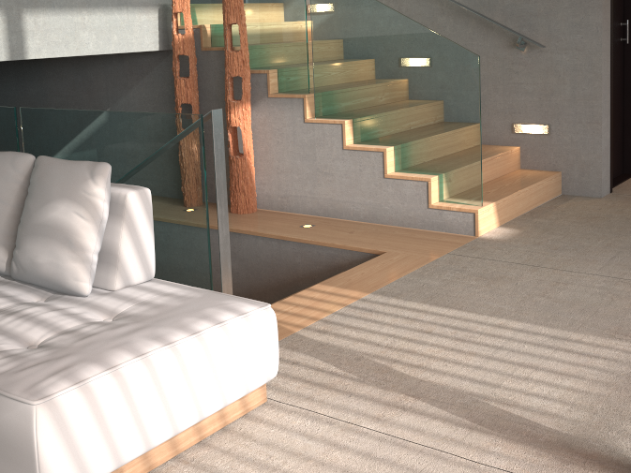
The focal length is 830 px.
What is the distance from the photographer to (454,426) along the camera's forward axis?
285 centimetres

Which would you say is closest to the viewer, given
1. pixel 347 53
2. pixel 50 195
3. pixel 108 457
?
pixel 108 457

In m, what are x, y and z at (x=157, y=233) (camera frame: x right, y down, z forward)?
(-0.74, -0.01, 3.87)

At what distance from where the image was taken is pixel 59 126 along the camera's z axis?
4142mm

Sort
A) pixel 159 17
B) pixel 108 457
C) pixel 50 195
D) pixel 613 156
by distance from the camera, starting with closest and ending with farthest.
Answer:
pixel 108 457 < pixel 50 195 < pixel 159 17 < pixel 613 156

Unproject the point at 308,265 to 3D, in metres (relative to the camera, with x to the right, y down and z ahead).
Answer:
(-0.04, 0.18, 5.32)

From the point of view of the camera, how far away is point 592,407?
9.65 feet

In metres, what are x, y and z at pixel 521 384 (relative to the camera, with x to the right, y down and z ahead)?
(0.76, 0.54, 3.14)

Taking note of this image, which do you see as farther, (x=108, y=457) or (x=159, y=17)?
(x=159, y=17)

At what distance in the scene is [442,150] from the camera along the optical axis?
17.3 feet

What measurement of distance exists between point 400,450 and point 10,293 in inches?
60.7

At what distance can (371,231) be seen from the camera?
540 centimetres

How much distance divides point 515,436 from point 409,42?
122 inches

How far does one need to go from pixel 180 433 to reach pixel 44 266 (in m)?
0.87

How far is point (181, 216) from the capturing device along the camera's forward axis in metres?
3.75

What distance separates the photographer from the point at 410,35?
205 inches

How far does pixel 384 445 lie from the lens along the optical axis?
9.03 feet

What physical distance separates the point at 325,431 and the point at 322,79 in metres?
3.33

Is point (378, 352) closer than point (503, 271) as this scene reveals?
Yes

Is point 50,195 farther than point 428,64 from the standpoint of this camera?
No

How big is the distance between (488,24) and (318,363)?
3.82 metres

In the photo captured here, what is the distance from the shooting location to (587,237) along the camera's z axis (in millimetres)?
5053

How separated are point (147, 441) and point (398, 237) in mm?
2943
